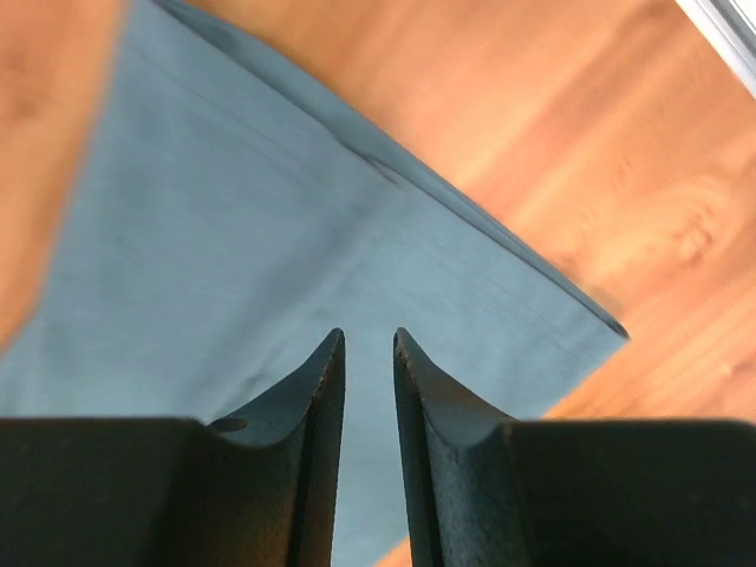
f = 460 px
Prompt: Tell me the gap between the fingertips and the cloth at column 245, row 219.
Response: 83 millimeters

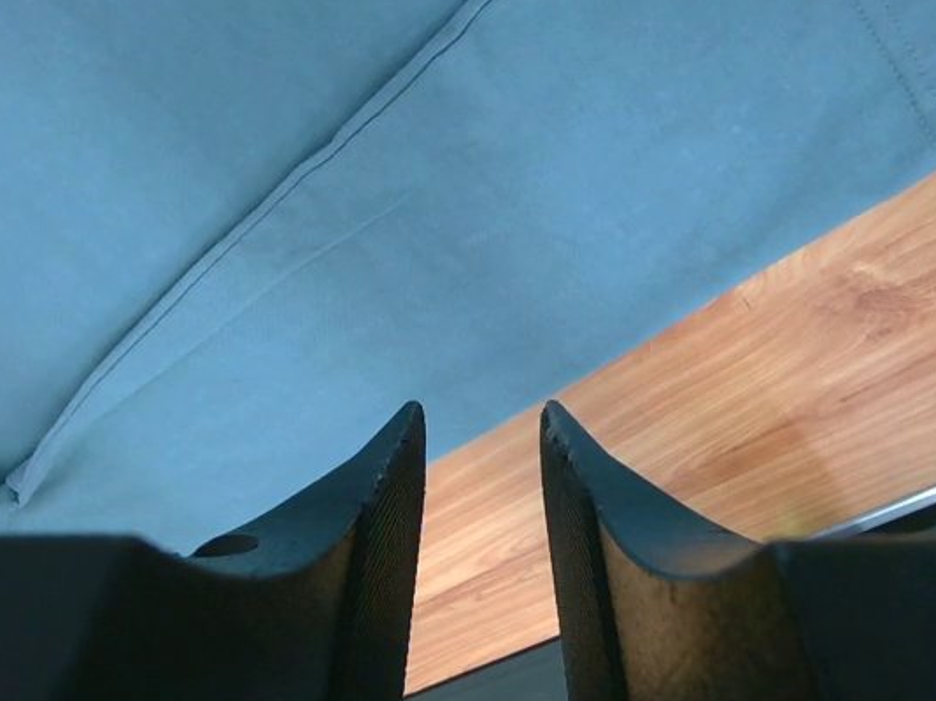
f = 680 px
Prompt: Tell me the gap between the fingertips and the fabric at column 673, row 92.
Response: 134 millimeters

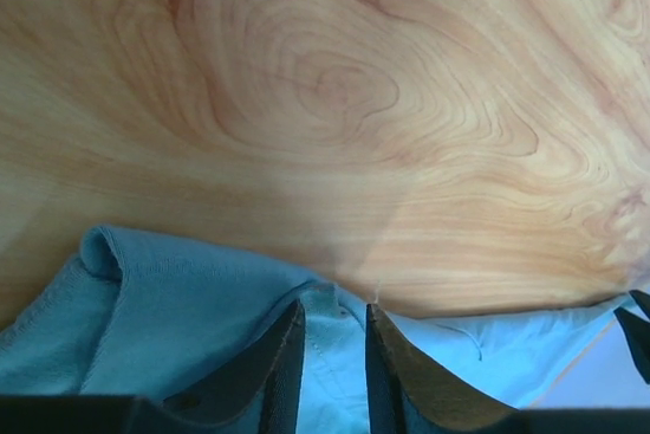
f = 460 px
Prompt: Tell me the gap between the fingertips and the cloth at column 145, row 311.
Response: 62 millimeters

